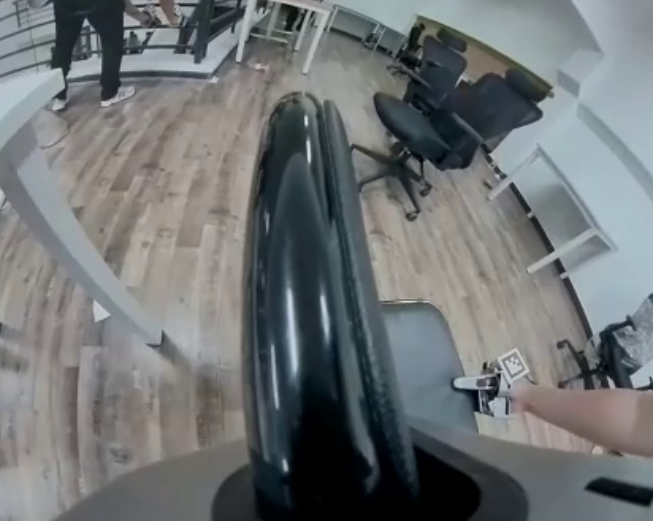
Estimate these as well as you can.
Tell me which of the spot at pixel (195,214) and the spot at pixel (482,160) is more distant from the lens.
the spot at pixel (482,160)
What's the distance to the spot at pixel (481,200) from the camera position? Roughly is fine.
7 feet
Could you estimate how far the spot at pixel (420,211) is from the camera? Roughly is fine.
5 feet
Depth check: is the spot at pixel (488,352) in front of the spot at pixel (354,105) from the camera's point of view? (yes/no)
yes
Compute the depth of the spot at pixel (542,136) in camera coordinates. Roughly is fine.
7 feet
